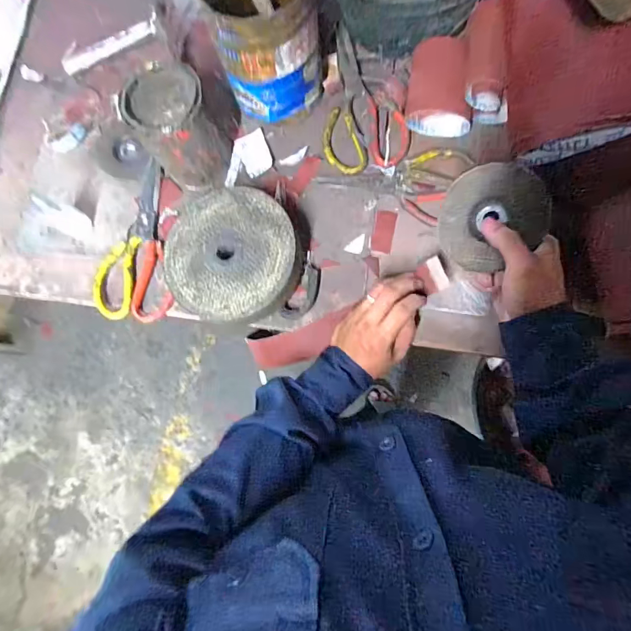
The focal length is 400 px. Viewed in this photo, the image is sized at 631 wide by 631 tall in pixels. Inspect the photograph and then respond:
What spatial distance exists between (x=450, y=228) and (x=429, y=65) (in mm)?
262

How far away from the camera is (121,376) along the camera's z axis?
4.865ft

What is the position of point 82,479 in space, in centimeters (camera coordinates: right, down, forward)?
(-84.4, 59.3, 146.4)

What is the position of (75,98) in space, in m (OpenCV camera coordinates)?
(-0.361, -0.327, 0.606)

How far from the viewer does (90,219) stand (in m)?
0.56

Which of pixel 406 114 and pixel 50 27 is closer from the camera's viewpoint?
pixel 406 114

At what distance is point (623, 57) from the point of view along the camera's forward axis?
0.39 m

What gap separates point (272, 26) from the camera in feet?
1.37

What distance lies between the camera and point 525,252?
36.4 centimetres

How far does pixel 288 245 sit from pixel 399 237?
0.15m

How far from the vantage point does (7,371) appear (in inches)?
62.55

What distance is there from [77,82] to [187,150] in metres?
0.30

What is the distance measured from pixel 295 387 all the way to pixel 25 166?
535 millimetres

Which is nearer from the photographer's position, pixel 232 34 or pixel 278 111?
pixel 232 34

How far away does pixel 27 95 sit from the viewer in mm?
606

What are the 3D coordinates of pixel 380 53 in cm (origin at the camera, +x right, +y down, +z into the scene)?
(9.0, -36.5, 56.0)

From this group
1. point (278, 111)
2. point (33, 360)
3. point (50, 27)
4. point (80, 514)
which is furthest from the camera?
point (33, 360)

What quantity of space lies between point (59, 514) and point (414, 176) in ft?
5.48

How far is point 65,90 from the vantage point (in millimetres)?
610

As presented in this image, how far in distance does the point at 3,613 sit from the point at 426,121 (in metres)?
2.00

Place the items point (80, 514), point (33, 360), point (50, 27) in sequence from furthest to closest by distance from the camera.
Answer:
point (33, 360) → point (80, 514) → point (50, 27)

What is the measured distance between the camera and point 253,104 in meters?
0.52

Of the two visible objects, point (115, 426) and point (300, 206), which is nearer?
point (300, 206)
